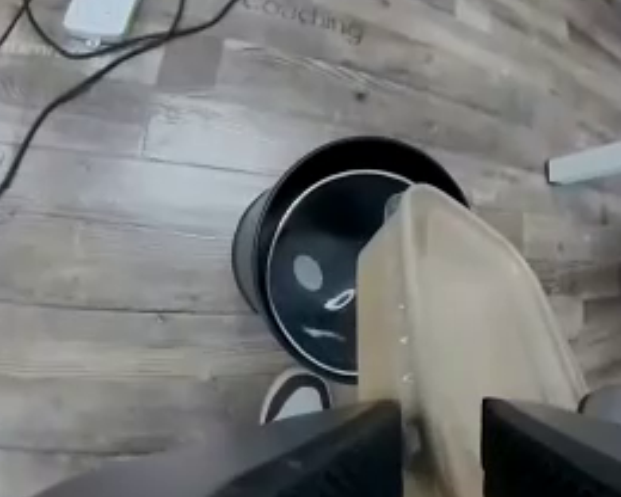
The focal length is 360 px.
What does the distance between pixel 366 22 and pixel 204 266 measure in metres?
0.513

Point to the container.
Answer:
(450, 299)

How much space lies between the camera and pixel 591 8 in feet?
2.690

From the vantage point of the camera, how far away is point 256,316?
0.579 metres

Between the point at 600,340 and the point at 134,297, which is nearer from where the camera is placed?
the point at 134,297

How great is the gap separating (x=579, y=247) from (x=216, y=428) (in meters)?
0.903

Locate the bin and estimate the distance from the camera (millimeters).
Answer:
[318, 244], 577 millimeters

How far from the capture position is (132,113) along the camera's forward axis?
53.4 centimetres

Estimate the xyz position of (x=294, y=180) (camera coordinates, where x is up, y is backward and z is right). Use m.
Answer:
(0.059, -0.325, -0.015)

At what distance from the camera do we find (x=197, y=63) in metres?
0.554

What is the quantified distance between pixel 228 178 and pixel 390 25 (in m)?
0.423

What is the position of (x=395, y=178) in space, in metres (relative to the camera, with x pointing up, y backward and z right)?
(0.073, -0.365, 0.084)

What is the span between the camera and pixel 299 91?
1.941 ft

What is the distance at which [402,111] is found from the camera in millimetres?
636

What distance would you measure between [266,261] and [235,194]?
0.274 m

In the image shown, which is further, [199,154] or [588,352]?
[588,352]

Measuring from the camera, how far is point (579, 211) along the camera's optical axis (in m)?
0.768

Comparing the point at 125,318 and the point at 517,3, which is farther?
the point at 517,3

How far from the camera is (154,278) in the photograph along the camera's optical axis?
1.786 ft
